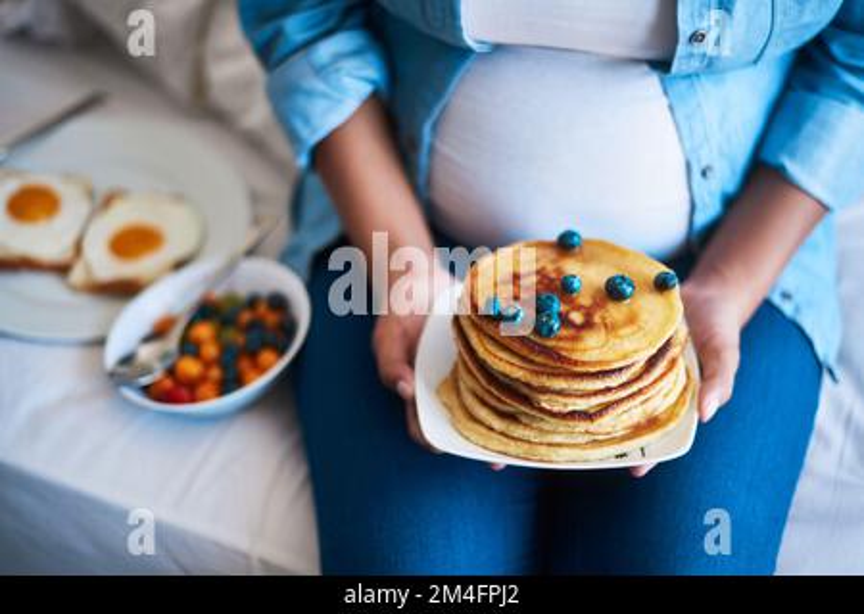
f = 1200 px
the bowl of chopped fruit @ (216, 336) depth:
90.4 cm
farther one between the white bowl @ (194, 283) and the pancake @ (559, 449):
The white bowl
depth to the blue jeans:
81.8 cm
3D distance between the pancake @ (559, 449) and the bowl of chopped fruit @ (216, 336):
31.6 cm
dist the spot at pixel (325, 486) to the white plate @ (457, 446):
13.4 cm
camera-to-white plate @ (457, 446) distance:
71.6 cm
